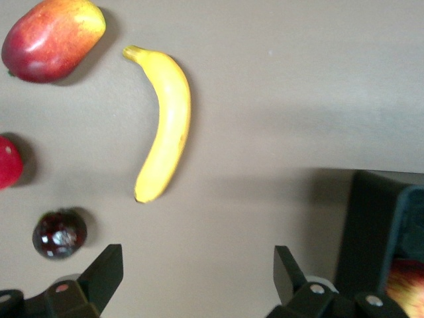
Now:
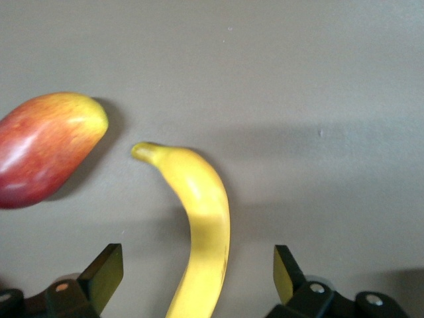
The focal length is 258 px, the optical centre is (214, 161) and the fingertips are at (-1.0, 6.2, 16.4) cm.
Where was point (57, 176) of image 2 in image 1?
[67, 60]
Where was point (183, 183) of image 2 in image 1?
[158, 78]
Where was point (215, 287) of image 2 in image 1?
[174, 153]
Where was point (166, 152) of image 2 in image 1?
[147, 53]
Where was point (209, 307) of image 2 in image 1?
[169, 168]
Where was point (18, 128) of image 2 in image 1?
[40, 18]
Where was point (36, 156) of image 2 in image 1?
[52, 40]
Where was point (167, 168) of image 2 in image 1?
[147, 66]
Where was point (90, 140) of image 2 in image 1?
[91, 36]
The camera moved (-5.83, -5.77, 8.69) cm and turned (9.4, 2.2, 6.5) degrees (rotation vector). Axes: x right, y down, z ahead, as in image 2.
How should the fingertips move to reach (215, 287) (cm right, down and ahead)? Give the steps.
In image 1: (174, 153)
Lens distortion: small
Without the rotation = (174, 153) rotated by (-9.4, -2.2, -6.5) degrees = (165, 201)
Shift in y = 201 - 287 = -86 px
Pixels from centre = 201 - 161 = 40 px
Depth = (focal length × move down - pixels from centre × move ahead) / shift = (258 × (-5.77) - 40 × 8.69) / (-86) = (-1488.66 - 347.6) / (-86) = -1836.26 / (-86) = 21.4 cm
Right of the camera = (x - centre x) × depth / focal length = (215 - 214) × 21.4 / 258 = 0.1 cm
Down from the camera = (y - centre y) × depth / focal length = (287 - 161) × 21.4 / 258 = 10.5 cm
Offset = (right, down, depth) - fingertips = (0.1, 10.5, 21.4) - (-1.0, 6.2, 16.4) = (1.1, 4.3, 5.0) cm
Is that point where the fingertips would close? no
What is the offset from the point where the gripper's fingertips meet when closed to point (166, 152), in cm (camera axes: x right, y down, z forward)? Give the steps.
In image 1: (147, 53)
Lens distortion: small
Without the rotation = (147, 53) rotated by (-9.4, -2.2, -6.5) degrees = (131, 107)
Shift in y = 107 - 152 = -45 px
Pixels from centre = 107 - 161 = -54 px
Depth = (focal length × move down - pixels from centre × move ahead) / shift = (258 × (-5.77) - (-54) × 8.69) / (-45) = (-1488.66 - (-469.26)) / (-45) = -1019.4 / (-45) = 22.7 cm
Right of the camera = (x - centre x) × depth / focal length = (166 - 214) × 22.7 / 258 = -4.2 cm
Down from the camera = (y - centre y) × depth / focal length = (152 - 161) × 22.7 / 258 = -0.8 cm
Offset = (right, down, depth) - fingertips = (-4.2, -0.8, 22.7) - (-1.0, 6.2, 16.4) = (-3.2, -7.0, 6.3) cm
Is that point where the fingertips would close? no
